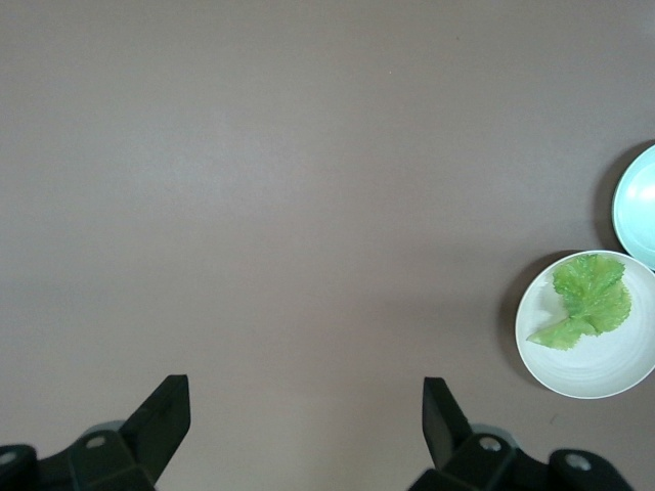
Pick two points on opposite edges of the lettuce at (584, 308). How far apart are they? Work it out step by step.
True size ≈ 14.8 cm
Endpoints: (569, 348), (606, 256)
Apparent size = sqrt((606 - 569)^2 + (348 - 256)^2) = 99 px
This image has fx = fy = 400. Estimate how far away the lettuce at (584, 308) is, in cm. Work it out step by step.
Distance from the camera = focal length * true size / apparent size = 400 * 14.8 / 99 = 59.8 cm
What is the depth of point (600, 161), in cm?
57.6
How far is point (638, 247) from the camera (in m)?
0.576
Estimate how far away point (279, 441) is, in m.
0.647
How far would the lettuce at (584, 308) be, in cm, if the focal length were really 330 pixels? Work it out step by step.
Distance from the camera = focal length * true size / apparent size = 330 * 14.8 / 99 = 49.3 cm
